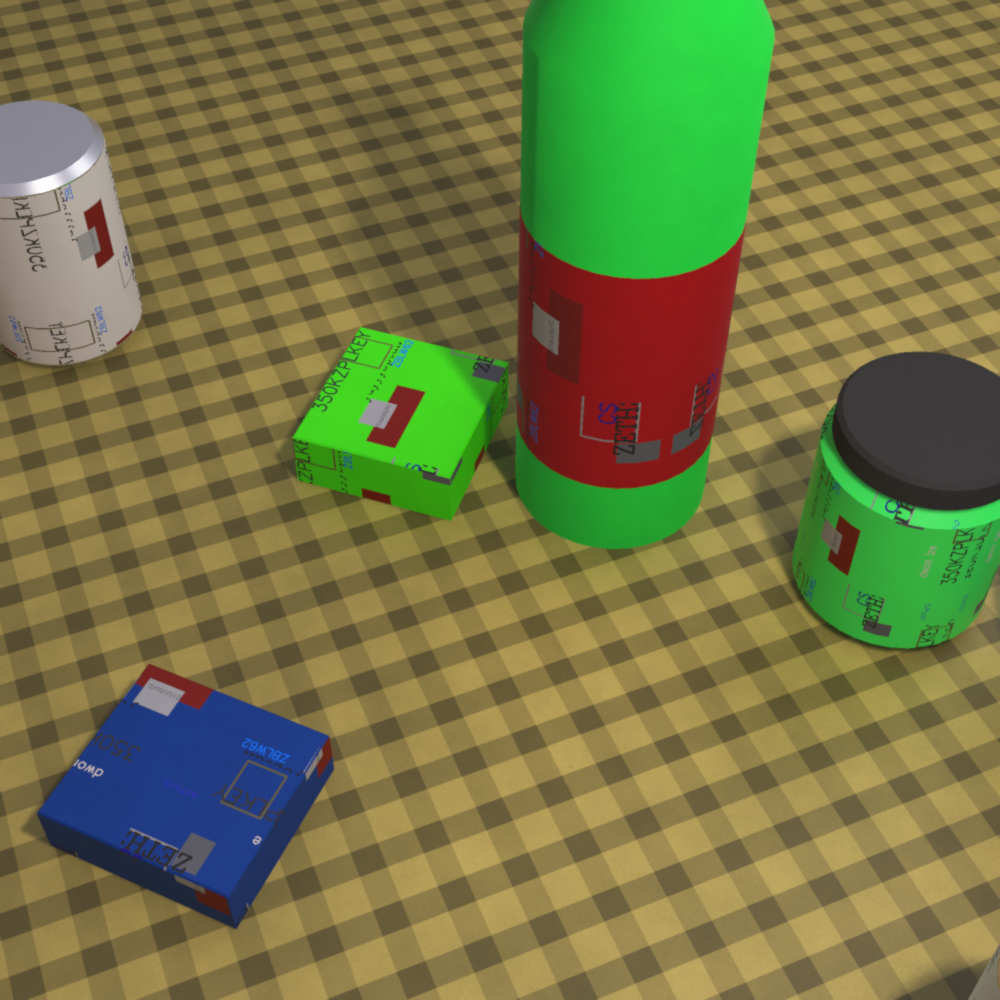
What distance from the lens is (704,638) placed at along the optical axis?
0.635m

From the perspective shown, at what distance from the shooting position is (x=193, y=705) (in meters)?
0.581

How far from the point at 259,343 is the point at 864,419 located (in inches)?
12.67

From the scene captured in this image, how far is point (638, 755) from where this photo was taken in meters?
0.596

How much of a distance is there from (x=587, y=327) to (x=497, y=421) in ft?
0.482

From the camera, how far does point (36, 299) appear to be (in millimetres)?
709

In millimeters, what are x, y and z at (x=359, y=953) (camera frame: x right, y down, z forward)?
(-51, 164, 540)

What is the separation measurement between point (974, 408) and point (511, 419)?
22.7 centimetres

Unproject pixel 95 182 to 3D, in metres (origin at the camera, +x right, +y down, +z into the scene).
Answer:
(-0.186, -0.146, 0.687)

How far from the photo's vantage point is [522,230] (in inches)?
22.83

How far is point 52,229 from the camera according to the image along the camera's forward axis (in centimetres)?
68.3

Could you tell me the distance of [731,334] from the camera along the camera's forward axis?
764mm

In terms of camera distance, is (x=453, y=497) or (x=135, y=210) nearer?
(x=453, y=497)

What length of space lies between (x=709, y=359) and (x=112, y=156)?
1.409 feet

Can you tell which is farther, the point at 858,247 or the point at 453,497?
the point at 858,247

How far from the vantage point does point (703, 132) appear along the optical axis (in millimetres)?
510

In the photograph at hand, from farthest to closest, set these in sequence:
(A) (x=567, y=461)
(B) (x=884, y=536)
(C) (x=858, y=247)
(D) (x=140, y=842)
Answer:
(C) (x=858, y=247)
(A) (x=567, y=461)
(B) (x=884, y=536)
(D) (x=140, y=842)
